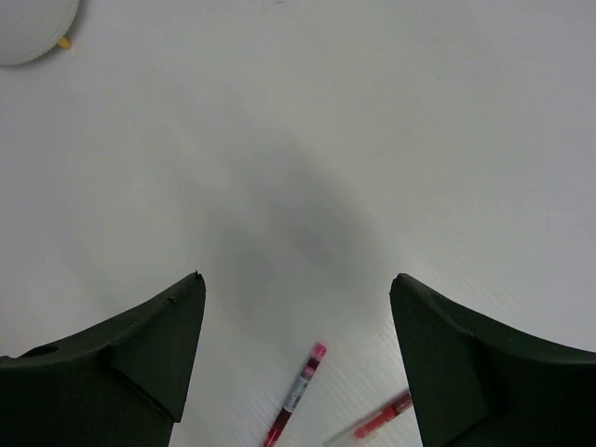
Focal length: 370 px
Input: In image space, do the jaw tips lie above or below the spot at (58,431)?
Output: Above
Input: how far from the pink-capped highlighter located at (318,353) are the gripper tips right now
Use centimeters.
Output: About 17.5 cm
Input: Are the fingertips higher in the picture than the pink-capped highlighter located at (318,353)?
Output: Yes
